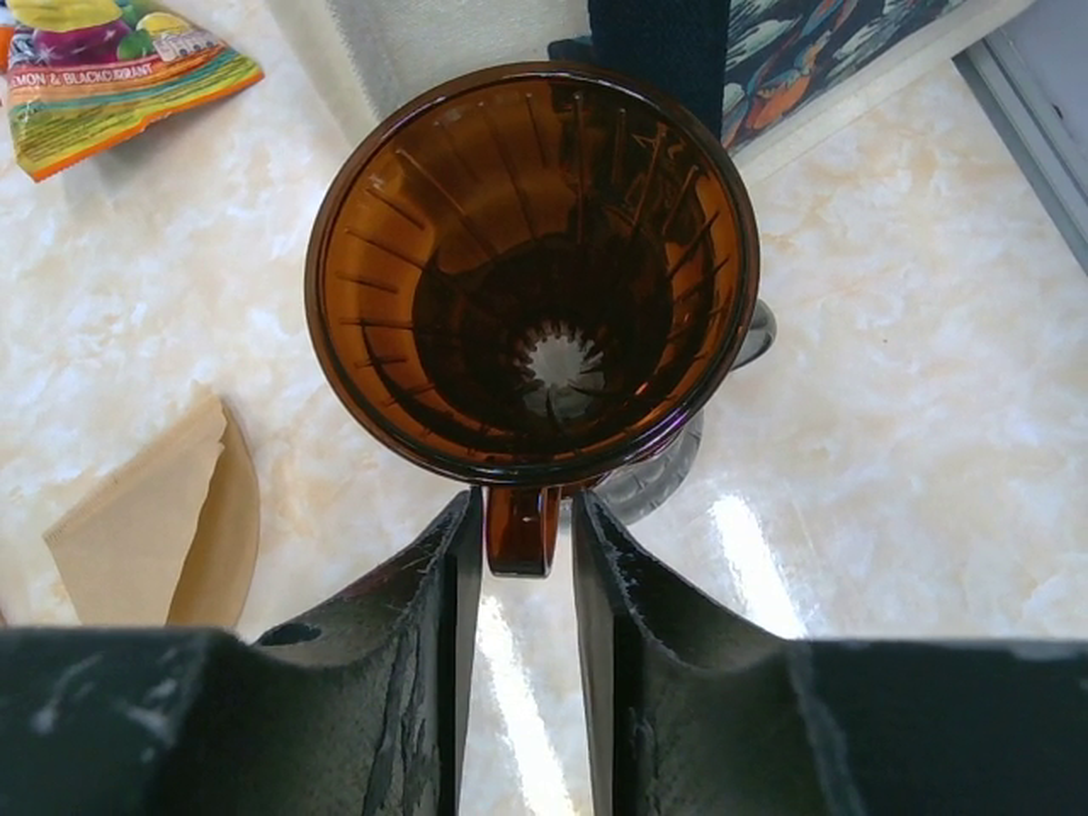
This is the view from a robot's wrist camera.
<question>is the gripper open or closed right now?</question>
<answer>it's mostly closed, with a narrow gap between its two fingers.</answer>
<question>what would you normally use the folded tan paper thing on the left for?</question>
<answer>it looks like a paper coffee filter, which is used to hold the grounds while brewing coffee.</answer>
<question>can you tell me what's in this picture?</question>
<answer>a gripper's two dark fingers are at the handle of a brown see-through coffee dripper above a marbled surface, with a folded paper filter and a colorful packet nearby.</answer>
<question>Width across the dripper located at column 531, row 274, please. Answer in a sentence.</question>
<answer>A grasp on the dripper located at column 531, row 274 requires a jaw opening of about 102 mm.</answer>
<question>I want to know how far the small handle located at column 519, row 536 is from the camera. Answer in a sentence.</question>
<answer>Measured from the camera, the small handle located at column 519, row 536 is 144 mm away.</answer>
